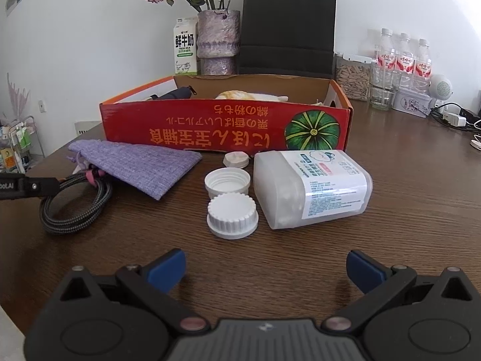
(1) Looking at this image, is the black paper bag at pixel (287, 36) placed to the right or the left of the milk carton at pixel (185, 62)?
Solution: Right
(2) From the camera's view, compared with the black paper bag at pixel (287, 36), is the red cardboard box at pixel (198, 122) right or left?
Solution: Left
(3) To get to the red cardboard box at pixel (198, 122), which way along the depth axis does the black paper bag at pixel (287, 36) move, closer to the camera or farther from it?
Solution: Closer
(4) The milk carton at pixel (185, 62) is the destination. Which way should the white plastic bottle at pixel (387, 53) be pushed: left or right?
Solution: Left
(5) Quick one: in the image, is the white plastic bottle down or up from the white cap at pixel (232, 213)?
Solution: Up
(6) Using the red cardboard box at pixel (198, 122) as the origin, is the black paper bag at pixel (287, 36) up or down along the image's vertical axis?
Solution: Up
